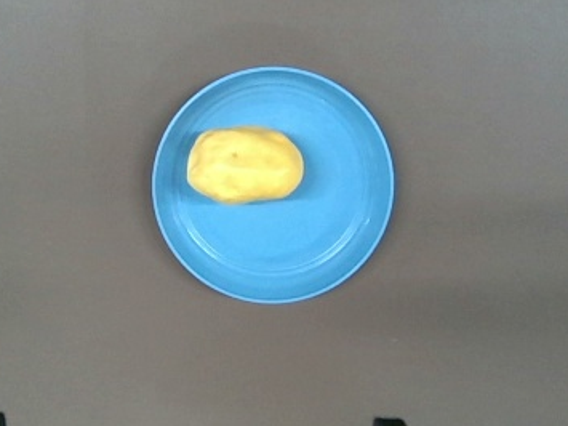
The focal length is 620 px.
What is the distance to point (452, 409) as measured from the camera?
0.595 m

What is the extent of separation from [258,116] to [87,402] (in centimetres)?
31.5

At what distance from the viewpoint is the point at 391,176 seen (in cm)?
51.8

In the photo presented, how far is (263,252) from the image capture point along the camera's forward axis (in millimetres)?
546

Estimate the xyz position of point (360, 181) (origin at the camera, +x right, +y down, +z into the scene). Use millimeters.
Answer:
(64, -27, 532)

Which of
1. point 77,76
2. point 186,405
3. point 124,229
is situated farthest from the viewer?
point 186,405

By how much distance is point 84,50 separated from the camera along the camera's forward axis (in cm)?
50.1

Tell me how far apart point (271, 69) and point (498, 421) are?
391 mm

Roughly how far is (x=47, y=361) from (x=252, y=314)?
0.197 m

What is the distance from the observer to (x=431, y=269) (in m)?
0.561

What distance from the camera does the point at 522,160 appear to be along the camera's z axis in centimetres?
54.2

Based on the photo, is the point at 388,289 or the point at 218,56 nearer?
the point at 218,56

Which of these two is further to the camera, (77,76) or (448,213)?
(448,213)

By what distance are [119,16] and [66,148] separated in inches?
4.71

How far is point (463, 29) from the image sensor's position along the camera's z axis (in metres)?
0.513

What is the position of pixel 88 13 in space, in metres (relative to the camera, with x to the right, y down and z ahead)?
(-0.160, -0.164, 0.495)

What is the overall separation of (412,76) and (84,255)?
0.323m

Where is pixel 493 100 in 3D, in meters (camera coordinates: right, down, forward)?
(0.174, -0.094, 0.528)

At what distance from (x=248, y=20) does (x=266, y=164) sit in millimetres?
125

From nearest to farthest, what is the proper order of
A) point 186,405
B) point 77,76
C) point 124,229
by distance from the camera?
point 77,76 < point 124,229 < point 186,405

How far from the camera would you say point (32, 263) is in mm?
542

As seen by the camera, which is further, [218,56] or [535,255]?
[535,255]

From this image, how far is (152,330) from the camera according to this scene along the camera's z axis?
0.562 metres
